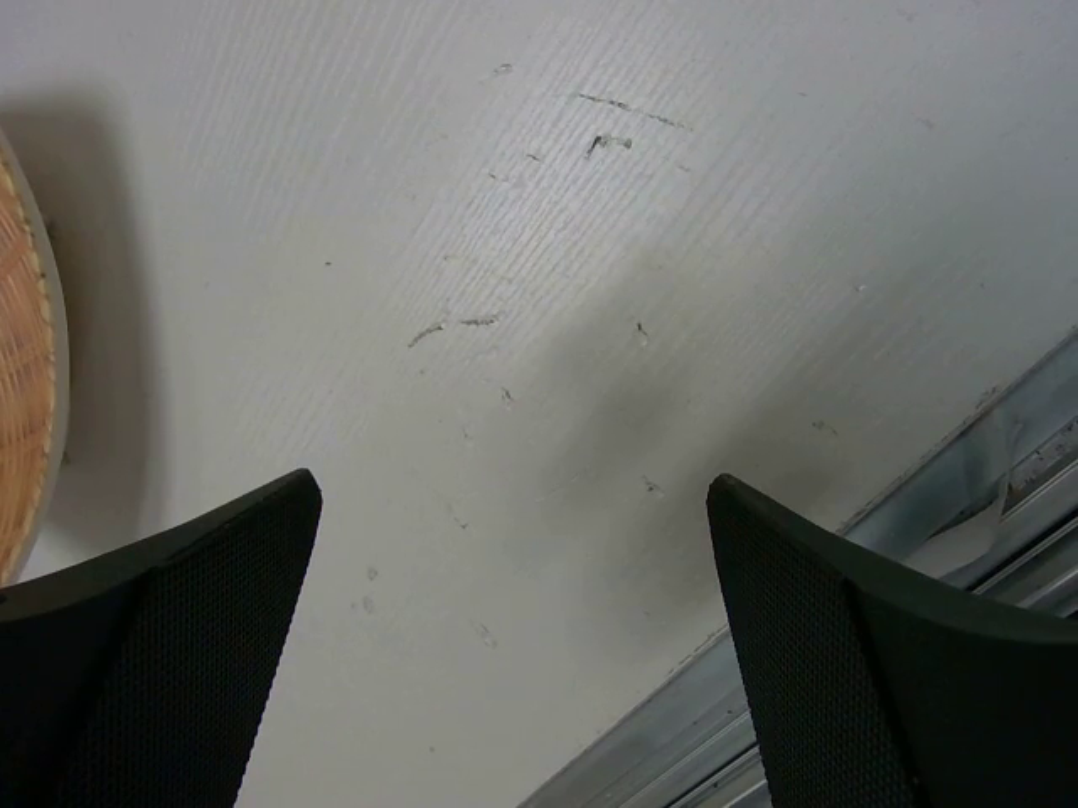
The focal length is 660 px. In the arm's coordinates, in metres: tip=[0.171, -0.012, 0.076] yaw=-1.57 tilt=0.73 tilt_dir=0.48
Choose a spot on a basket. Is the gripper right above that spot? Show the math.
Basket: at (21, 337)
Where the gripper would land: (600, 417)
Offset right in the image: about -0.259 m
Offset up in the image: about 0.012 m
Image right, in the arm's axes = (cos(yaw), sin(yaw)) = (cos(-1.57), sin(-1.57)) = (0.001, -1.000)
Image up, in the arm's axes = (-sin(yaw), cos(yaw)) = (1.000, 0.001)
Move = offset right * image right + offset up * image up = -0.259 * (0.001, -1.000) + 0.012 * (1.000, 0.001) = (0.012, 0.259) m
New position = tip + move = (0.171, -0.012) + (0.012, 0.259) = (0.183, 0.247) m
Distance to move = sqrt(0.012^2 + 0.259^2) = 0.259 m
Lined up (within 0.02 m)? 0.259 >= 0.02, so no
